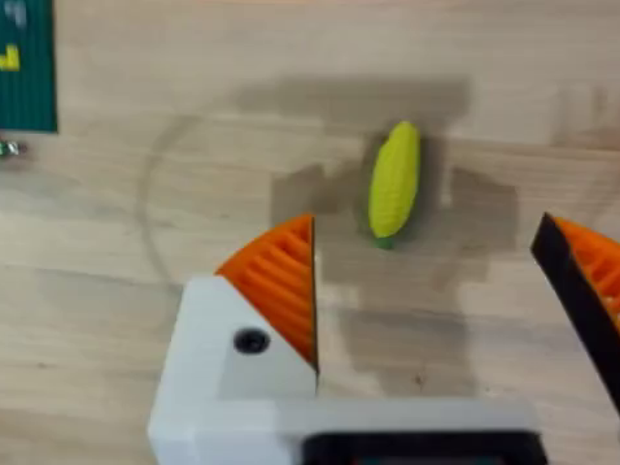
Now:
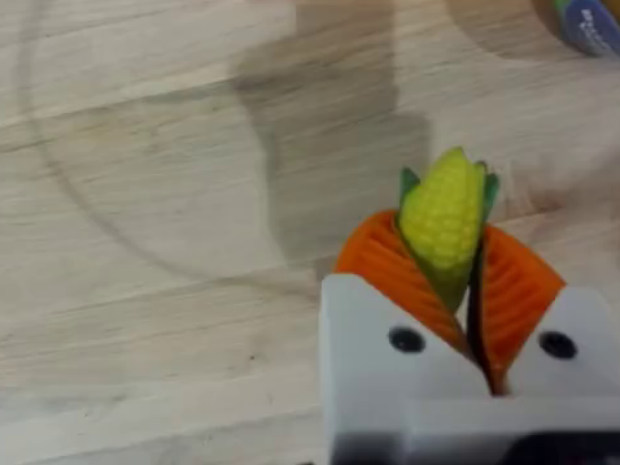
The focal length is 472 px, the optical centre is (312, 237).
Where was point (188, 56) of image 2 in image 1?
out of view
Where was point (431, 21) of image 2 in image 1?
out of view
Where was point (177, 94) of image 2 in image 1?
out of view
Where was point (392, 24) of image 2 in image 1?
out of view
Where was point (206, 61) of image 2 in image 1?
out of view
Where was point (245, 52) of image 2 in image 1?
out of view
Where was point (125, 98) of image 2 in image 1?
out of view
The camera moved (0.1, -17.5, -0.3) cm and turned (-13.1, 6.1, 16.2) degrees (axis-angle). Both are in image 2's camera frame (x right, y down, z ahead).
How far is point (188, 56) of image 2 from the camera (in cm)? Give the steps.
In image 1: out of view, so can't triangulate
Depth by eye: about 26.5 cm
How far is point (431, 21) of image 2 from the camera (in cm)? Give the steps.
In image 1: out of view, so can't triangulate
Depth by eye: about 27.2 cm
